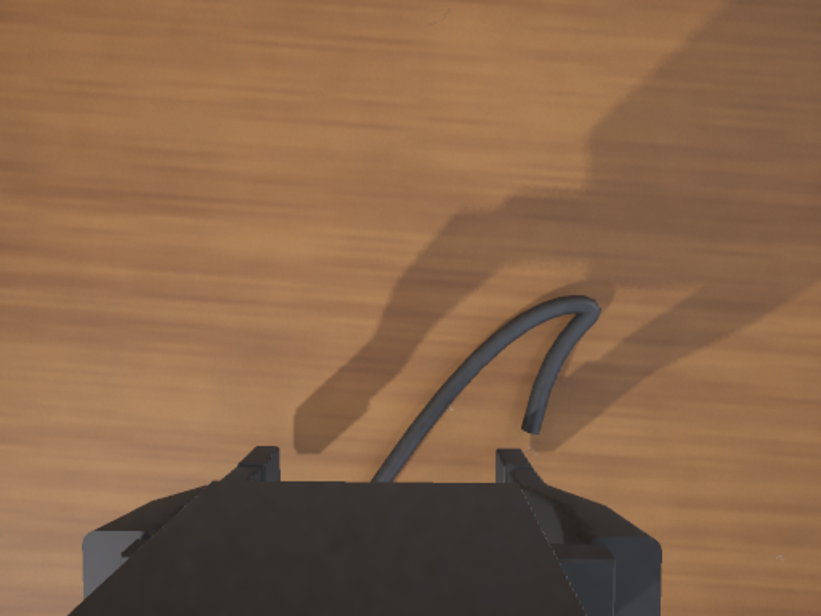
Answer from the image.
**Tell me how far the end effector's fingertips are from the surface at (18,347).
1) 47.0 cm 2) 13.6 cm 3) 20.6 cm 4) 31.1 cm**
2) 13.6 cm

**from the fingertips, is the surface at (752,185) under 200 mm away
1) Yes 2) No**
1) Yes

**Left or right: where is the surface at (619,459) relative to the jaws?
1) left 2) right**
2) right

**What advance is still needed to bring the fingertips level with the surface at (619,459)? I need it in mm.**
11 mm

